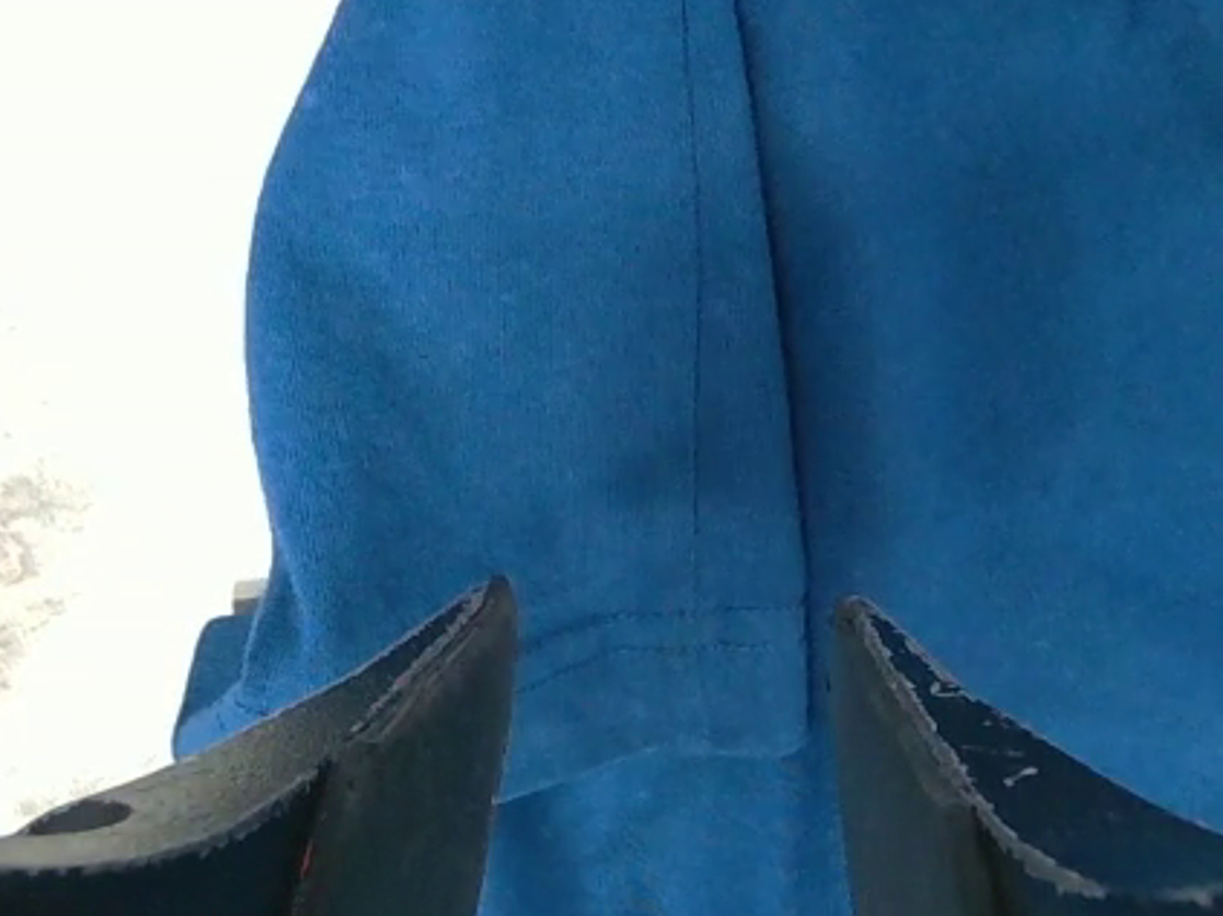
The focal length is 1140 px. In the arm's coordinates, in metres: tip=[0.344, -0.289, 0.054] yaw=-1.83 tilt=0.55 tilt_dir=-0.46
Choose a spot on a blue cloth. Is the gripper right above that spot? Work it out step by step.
Blue cloth: at (909, 195)
Where the gripper would land: (656, 528)
Error right in the picture ≈ 0.038 m
Error up in the picture ≈ 0.051 m
Picture right, in the arm's axes = (cos(yaw), sin(yaw)) = (cos(-1.83), sin(-1.83)) = (-0.256, -0.967)
Picture up, in the arm's axes = (-sin(yaw), cos(yaw)) = (0.967, -0.256)
Move = error right × picture right + error up × picture up = 0.038 × (-0.256, -0.967) + 0.051 × (0.967, -0.256) = (0.040, -0.050) m
New position = tip + move = (0.344, -0.289) + (0.040, -0.050) = (0.384, -0.339) m
Distance to move = √(0.040² + (-0.050)²) = 0.064 m
Lined up (within 0.02 m)? 0.064 ≥ 0.02, so no
